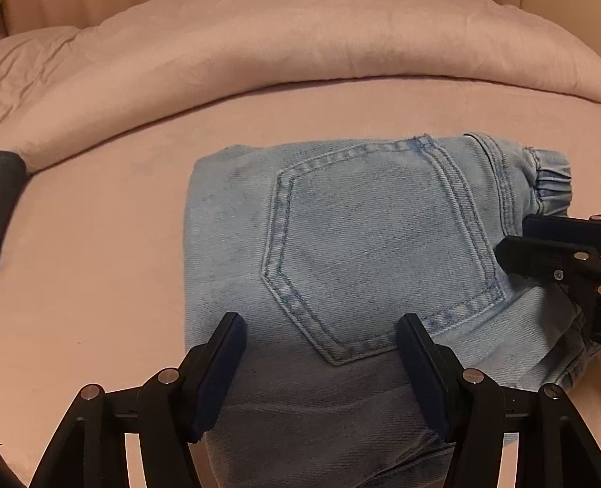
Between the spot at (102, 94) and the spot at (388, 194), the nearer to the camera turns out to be the spot at (388, 194).
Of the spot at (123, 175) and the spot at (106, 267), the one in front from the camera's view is the spot at (106, 267).
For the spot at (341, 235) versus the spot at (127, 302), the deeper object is the spot at (127, 302).
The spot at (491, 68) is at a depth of 25.8 cm.
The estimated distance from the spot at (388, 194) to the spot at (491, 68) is 30.9 cm.
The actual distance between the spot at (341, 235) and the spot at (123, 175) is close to 20.8 cm.
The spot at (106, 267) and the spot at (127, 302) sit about 3.7 cm from each other.
